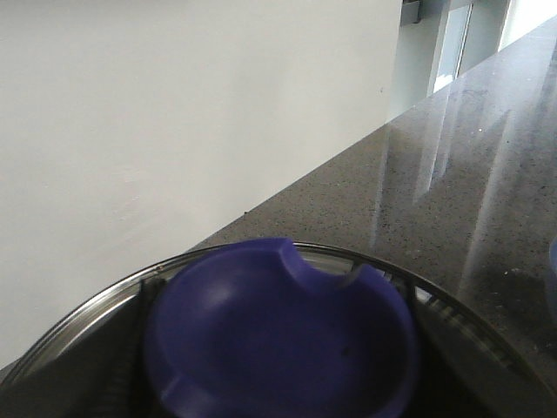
How far from the camera would you say the point at x=190, y=380 is? Roughly is fine. Reply in plain English. Relative to the camera, the point at x=190, y=380 sits at a depth of 9 centimeters.
The point at x=65, y=165 or the point at x=473, y=118: which one is nearer the camera? Reply in plain English. Of the point at x=65, y=165 and the point at x=473, y=118, the lower depth value goes to the point at x=65, y=165.
Could you estimate how far the point at x=356, y=31 is from the camera? Roughly is fine. Reply in plain English. The distance between the lens and the point at x=356, y=31 is 55 centimeters.
Estimate the real-world distance between the point at x=190, y=380 and the point at x=96, y=142. Roughly is fine. Reply in plain English. A straight line from the point at x=190, y=380 to the point at x=96, y=142 would be 26 centimeters long.
i need the depth for the point at x=96, y=142
Roughly is fine. Reply in plain English. The camera sees the point at x=96, y=142 at a depth of 31 centimeters.
Which one's further back, the point at x=33, y=85 or the point at x=539, y=50? Reply in plain English. Between the point at x=33, y=85 and the point at x=539, y=50, the object deeper in the scene is the point at x=539, y=50.
